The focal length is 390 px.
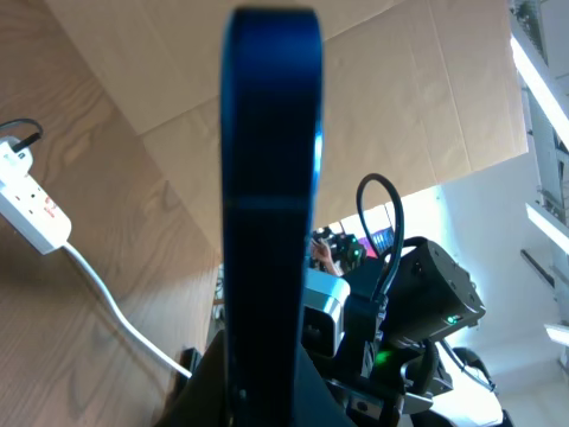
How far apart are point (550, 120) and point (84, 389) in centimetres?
405.5

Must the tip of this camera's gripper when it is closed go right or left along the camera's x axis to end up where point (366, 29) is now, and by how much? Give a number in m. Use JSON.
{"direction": "right", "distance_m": 0.162}

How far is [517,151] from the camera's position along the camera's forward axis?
0.885m

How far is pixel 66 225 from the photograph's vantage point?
51.7 cm

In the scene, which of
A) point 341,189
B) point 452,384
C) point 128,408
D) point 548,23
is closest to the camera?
point 452,384

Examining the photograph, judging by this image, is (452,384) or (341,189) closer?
(452,384)

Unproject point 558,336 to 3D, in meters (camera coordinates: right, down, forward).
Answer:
(3.249, 1.459, 4.759)

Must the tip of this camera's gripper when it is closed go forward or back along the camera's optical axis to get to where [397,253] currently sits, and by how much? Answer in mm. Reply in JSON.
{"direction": "forward", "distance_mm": 164}

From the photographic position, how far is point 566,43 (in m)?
3.232

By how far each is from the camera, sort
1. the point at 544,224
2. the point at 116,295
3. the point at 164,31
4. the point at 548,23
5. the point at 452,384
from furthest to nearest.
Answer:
the point at 544,224, the point at 548,23, the point at 164,31, the point at 116,295, the point at 452,384

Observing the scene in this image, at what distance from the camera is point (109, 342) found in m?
0.548

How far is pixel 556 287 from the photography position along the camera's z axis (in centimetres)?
459.3

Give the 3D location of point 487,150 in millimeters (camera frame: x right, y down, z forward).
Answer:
(449, -141, 882)

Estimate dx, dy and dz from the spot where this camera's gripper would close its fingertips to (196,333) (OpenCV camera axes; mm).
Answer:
(-177, 216, 695)

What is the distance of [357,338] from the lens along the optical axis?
0.760ft

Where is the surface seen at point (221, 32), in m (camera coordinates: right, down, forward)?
(-0.127, -0.358, 0.754)

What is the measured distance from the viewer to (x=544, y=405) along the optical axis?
4.915 meters

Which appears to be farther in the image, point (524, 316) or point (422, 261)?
point (524, 316)

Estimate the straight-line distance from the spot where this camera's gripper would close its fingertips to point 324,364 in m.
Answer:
0.146

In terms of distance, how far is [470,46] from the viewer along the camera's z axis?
0.759 metres

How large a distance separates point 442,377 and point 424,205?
4.162m

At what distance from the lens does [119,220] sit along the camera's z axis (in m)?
0.685

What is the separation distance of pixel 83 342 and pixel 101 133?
417 millimetres

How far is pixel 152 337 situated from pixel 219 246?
1.380ft

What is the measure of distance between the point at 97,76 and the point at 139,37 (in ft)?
0.426

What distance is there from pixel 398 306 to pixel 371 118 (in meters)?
0.642
